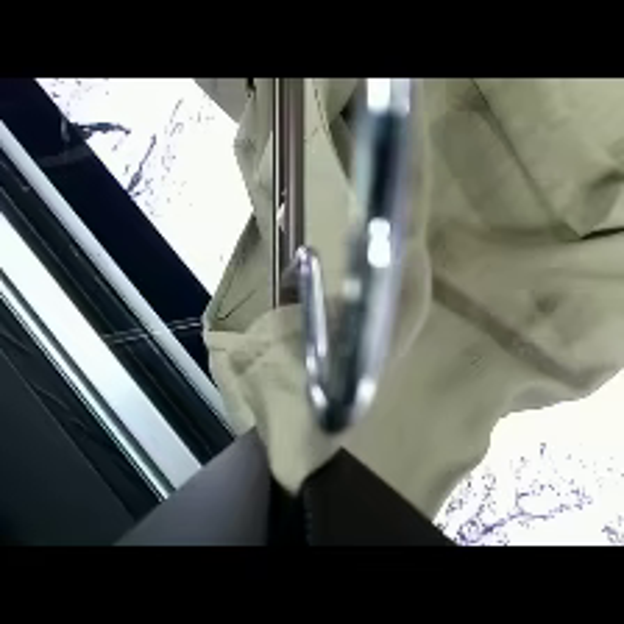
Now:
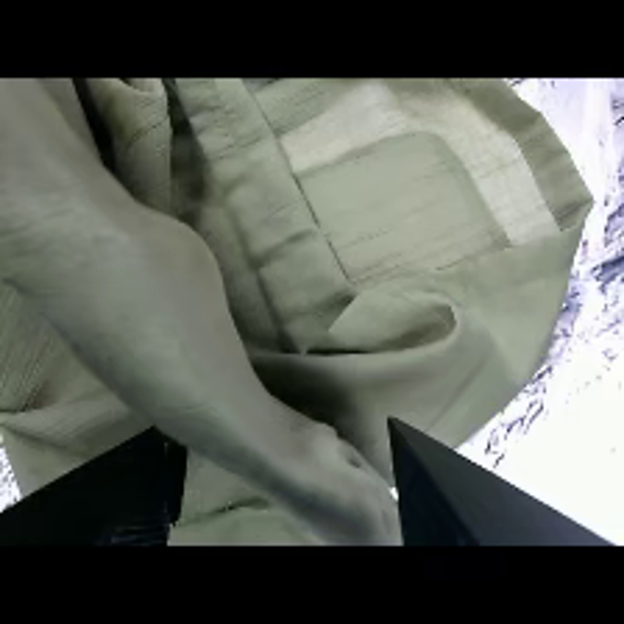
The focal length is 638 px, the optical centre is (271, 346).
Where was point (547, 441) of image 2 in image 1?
out of view
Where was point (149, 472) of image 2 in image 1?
on the gripper
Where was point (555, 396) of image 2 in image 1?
out of view
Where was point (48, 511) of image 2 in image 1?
on the gripper
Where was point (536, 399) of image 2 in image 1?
out of view
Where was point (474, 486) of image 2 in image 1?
on the gripper
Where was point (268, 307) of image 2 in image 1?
[539, 195]
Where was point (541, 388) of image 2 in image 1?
out of view
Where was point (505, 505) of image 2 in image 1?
on the gripper
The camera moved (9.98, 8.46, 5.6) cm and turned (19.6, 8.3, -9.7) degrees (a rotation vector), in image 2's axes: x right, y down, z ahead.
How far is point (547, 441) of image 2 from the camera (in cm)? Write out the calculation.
In image 1: out of view, so can't triangulate
Estimated depth ~ 30.8 cm
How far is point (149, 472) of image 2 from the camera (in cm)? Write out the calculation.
In image 1: it moves with the camera, so can't triangulate
Estimated depth ~ 16.1 cm
